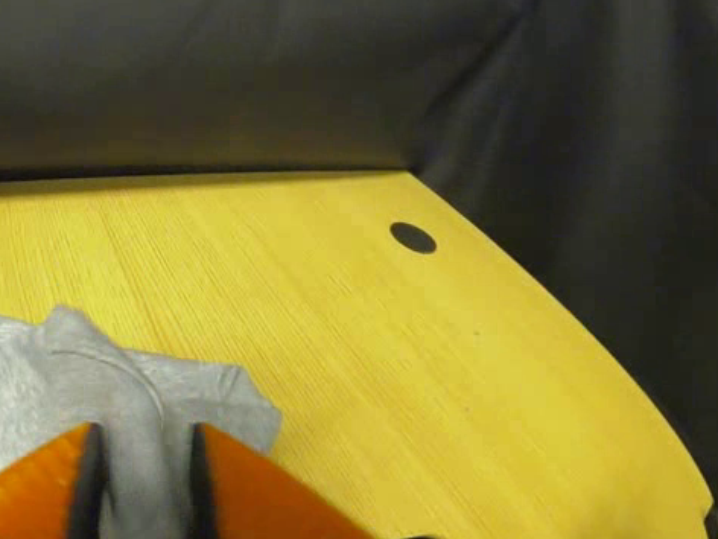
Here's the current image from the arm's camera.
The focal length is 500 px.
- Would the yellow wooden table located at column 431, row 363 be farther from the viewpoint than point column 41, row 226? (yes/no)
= yes
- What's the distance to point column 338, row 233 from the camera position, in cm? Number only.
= 41.9
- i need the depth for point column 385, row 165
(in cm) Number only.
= 56.4
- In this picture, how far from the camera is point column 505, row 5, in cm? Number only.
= 48.3
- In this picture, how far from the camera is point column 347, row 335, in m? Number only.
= 0.329
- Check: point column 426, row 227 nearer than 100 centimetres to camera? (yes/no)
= yes
